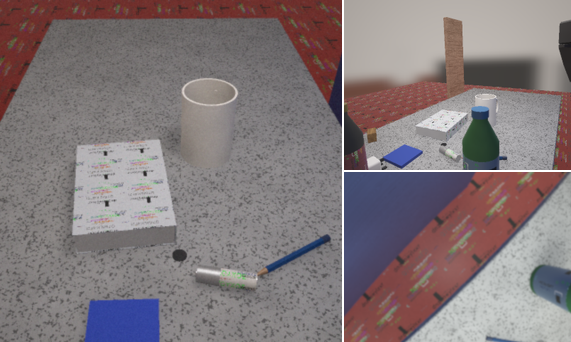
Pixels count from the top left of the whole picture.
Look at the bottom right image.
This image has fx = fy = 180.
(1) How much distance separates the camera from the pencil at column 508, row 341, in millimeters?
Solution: 333
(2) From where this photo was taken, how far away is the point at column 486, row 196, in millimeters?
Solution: 1086
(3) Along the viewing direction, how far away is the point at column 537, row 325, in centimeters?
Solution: 34.8
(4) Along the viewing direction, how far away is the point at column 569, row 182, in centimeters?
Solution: 33.9
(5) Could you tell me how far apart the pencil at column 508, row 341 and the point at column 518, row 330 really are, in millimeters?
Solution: 33
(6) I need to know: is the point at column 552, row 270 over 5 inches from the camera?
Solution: Yes
